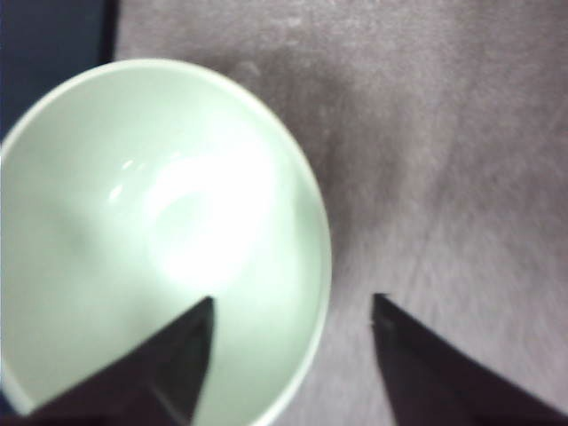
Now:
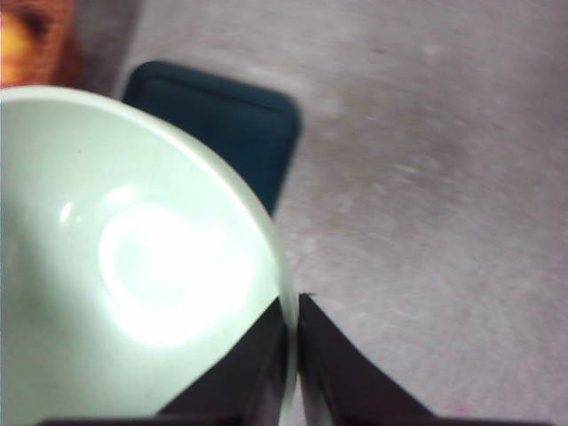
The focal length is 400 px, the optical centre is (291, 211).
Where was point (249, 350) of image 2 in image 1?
on the gripper
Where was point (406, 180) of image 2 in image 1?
[287, 43]
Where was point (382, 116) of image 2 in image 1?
out of view
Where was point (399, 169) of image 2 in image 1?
[272, 27]
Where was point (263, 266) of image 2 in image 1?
moved
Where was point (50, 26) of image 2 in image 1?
out of view
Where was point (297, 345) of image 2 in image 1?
on the gripper
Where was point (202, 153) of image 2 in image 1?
moved
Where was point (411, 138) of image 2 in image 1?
out of view
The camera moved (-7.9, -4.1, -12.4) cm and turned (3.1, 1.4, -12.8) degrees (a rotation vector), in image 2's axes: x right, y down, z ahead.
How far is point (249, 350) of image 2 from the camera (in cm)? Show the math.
In image 1: it moves with the camera, so can't triangulate
Estimated depth: about 9.0 cm
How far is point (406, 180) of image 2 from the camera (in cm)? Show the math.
In image 1: (287, 43)
Lens distortion: small
Corrected for the turn = (287, 43) rotated by (-3.1, -1.4, 12.8) degrees = (312, 70)
Disparity in y = 70 - 180 = -110 px
Pixels from centre = 70 - 211 = -141 px
Depth = (focal length * move down - pixels from centre * move ahead) / disparity = (400 * (-4.1) - (-141) * (-12.4)) / (-110) = (-1640 - 1748.4) / (-110) = -3388.4 / (-110) = 30.8 cm
